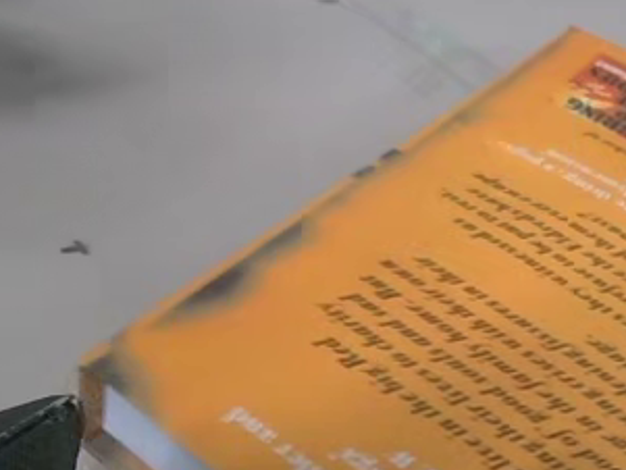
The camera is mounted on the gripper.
**Question:** Who's closer to the camera, the surface at x=435, y=279 or the surface at x=236, y=362?
**Answer:** The surface at x=236, y=362

**Question:** If I'm looking through this camera, how far away is the surface at x=242, y=267?
**Answer:** Approx. 18.3 cm

**Question:** depth check: the surface at x=552, y=113 vs the surface at x=150, y=433, which is farther
**Answer:** The surface at x=552, y=113

**Question:** Find the depth of the surface at x=437, y=219.
**Answer:** Approx. 21.0 cm

**Question:** depth of the surface at x=535, y=327
**Answer:** Approx. 18.7 cm

**Question:** Checking: how far is the surface at x=535, y=327 from the surface at x=437, y=219?
**Answer:** Approx. 3.9 cm

